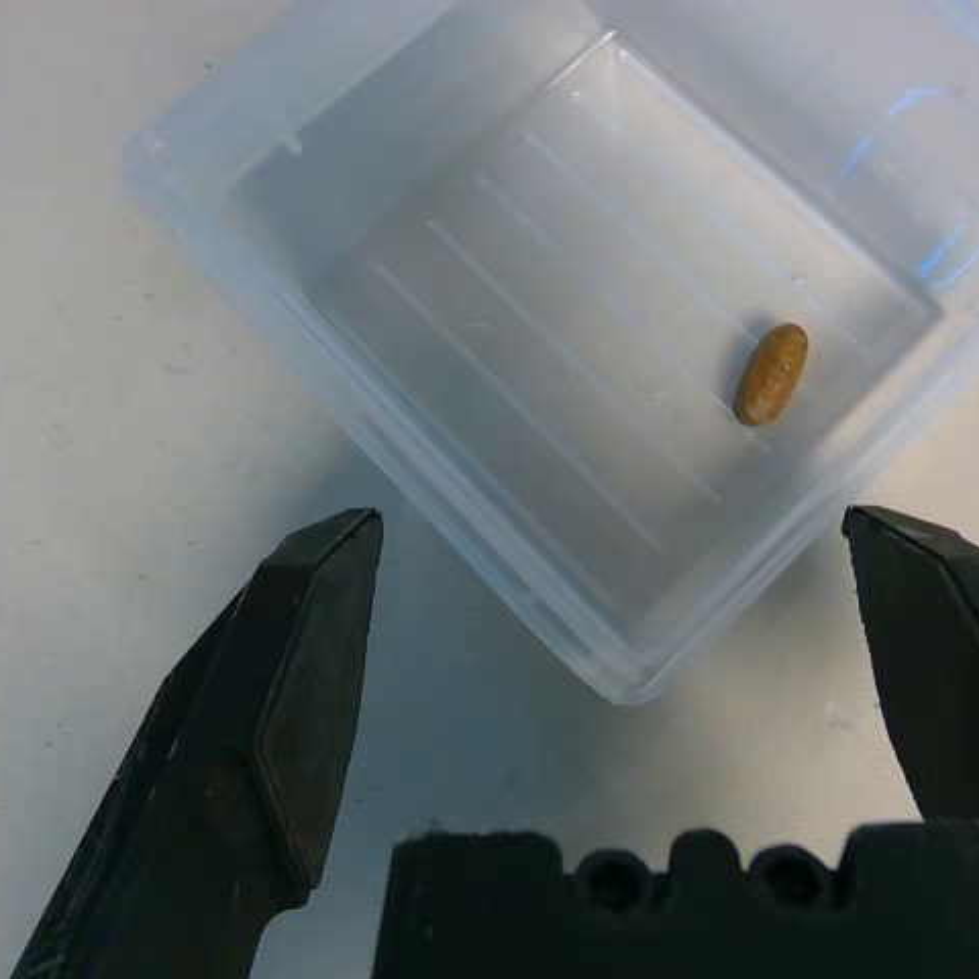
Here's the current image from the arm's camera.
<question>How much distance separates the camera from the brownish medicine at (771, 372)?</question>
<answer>Close to 144 millimeters.</answer>
